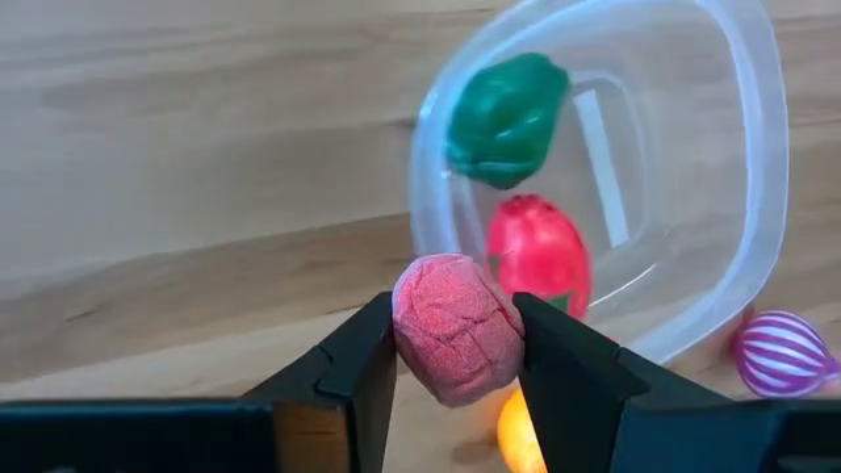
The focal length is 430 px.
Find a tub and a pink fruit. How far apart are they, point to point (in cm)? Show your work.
Tub: pixel (736, 250), depth ≈ 26.6 cm
Pink fruit: pixel (457, 327), depth ≈ 8.6 cm
Offset across the image ≈ 19.1 cm
Depth offset = 26.6 - 8.6 = 18.0 cm
Distance = √(offset across the image² + depth offset²) = √(19.1² + 18.0²) = 26.2 cm
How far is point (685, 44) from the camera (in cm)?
21.1
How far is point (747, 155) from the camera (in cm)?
24.9
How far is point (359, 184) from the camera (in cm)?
18.6
